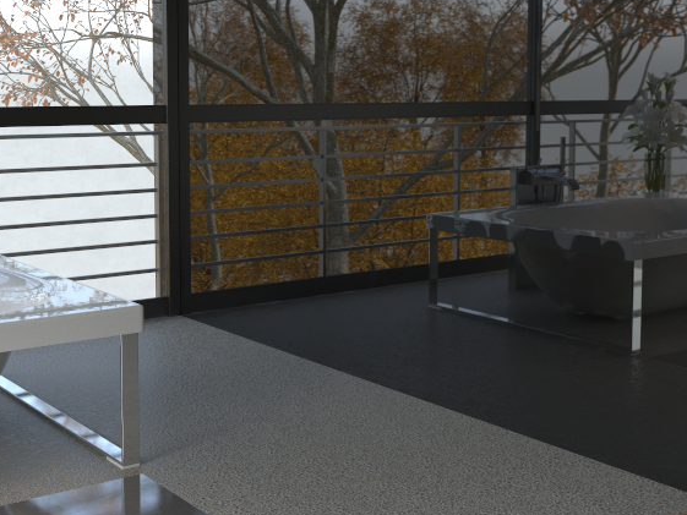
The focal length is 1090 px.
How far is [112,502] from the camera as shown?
311cm

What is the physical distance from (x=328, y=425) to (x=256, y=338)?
1274mm

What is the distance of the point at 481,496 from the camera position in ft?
10.5

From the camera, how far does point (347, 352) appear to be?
4.49 m

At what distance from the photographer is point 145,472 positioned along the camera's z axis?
11.0 ft

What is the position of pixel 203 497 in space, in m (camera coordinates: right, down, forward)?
(-0.40, 0.68, 3.16)

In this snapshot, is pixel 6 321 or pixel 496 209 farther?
pixel 496 209

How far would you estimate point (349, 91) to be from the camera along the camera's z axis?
4312 mm

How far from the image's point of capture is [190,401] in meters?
4.09

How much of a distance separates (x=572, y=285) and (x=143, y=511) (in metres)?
1.49

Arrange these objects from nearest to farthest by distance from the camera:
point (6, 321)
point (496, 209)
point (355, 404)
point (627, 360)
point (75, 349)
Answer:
point (6, 321)
point (627, 360)
point (496, 209)
point (355, 404)
point (75, 349)

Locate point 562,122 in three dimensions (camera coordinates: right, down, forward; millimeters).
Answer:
(697, -430, 3459)

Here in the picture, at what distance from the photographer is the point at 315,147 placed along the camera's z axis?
4.53 m

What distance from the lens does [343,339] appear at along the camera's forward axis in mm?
4500

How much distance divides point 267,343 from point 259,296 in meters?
0.21

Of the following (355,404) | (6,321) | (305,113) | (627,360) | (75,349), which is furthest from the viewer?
(75,349)

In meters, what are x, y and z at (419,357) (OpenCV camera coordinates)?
(0.28, 0.37, 4.13)

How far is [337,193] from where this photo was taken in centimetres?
444

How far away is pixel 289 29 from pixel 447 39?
0.99 metres

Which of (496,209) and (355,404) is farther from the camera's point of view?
(355,404)

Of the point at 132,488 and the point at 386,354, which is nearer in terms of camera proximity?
the point at 132,488

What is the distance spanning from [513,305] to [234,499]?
1.18 metres

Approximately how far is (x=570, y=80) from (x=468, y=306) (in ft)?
2.99
